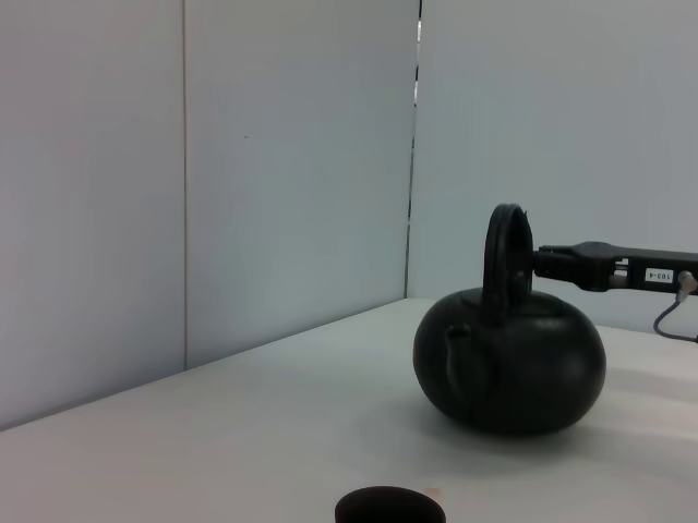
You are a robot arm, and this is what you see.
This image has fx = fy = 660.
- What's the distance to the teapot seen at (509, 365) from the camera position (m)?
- The depth is 0.422 m.
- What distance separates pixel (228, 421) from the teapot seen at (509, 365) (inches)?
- My estimate is 8.2 in.
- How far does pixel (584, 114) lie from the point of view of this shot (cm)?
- Roughly 79.0 cm.
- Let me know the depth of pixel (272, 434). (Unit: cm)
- Looks like 46.6 cm.
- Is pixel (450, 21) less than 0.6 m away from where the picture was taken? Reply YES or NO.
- NO
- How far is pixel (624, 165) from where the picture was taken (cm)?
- I'd estimate 77.5 cm.
